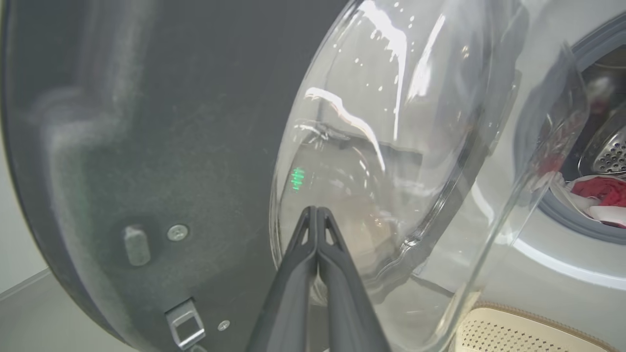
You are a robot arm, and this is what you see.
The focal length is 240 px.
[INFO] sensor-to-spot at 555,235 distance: 389 millimetres
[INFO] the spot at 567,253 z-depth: 388 millimetres
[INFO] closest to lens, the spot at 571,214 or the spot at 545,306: the spot at 571,214
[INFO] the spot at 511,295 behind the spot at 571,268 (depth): 64 millimetres
